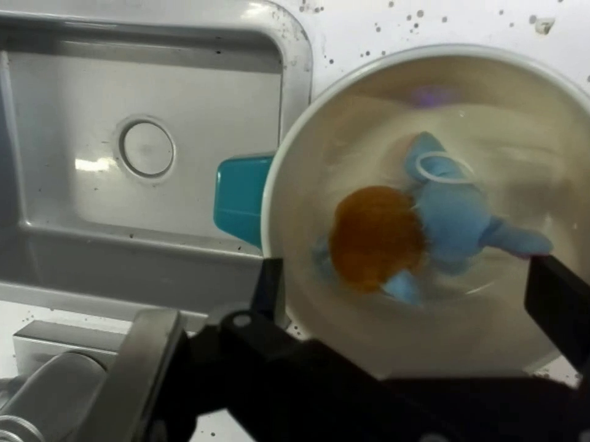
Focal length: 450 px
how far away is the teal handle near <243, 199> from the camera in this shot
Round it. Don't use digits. seventeen centimetres
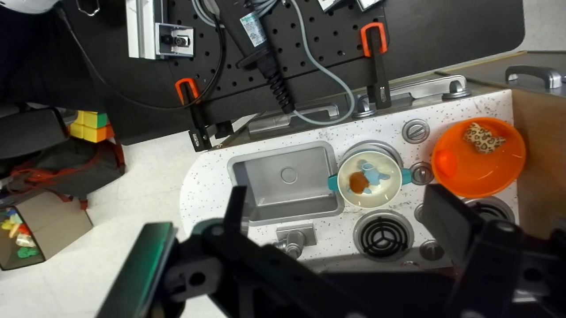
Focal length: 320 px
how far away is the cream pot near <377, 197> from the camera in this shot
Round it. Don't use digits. sixty-eight centimetres
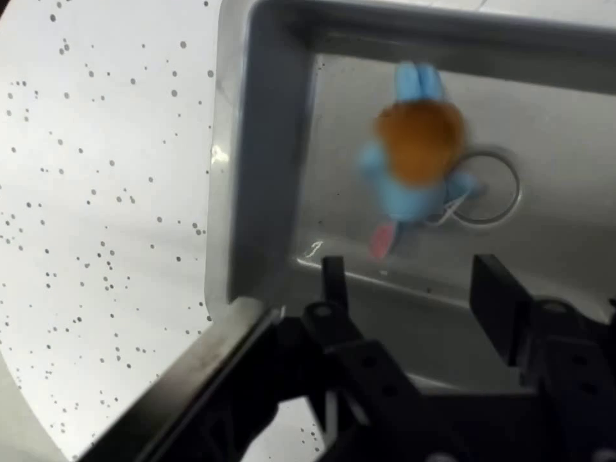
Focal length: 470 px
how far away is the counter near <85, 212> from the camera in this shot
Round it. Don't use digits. twenty-seven centimetres
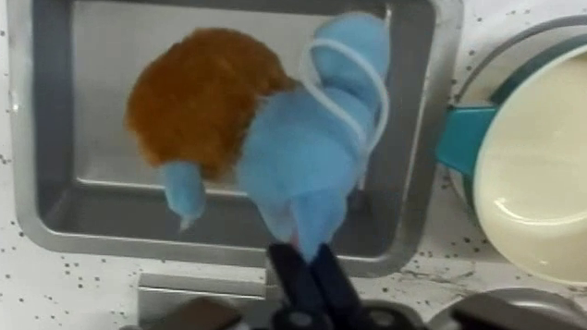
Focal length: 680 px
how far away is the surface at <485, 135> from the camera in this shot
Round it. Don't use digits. thirty-three centimetres
